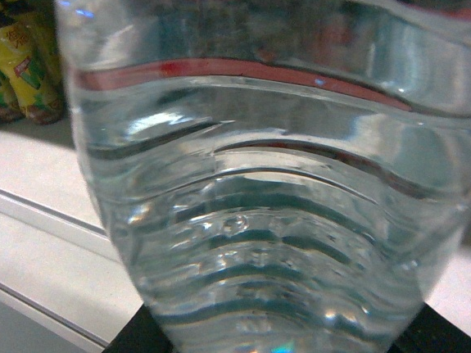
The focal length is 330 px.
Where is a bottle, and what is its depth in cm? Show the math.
Location: (6, 39)
Opposite edges: (1, 69), (35, 50)
Size in the image = sqrt((35 - 1)**2 + (69 - 50)**2) = 39 px
Physical size ~ 5.8 cm
Depth = focal length * physical size / size in the image = 330 * 5.8 / 39 = 49.1 cm
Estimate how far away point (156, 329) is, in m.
0.071
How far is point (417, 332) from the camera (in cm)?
6.8
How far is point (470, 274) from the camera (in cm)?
30.6
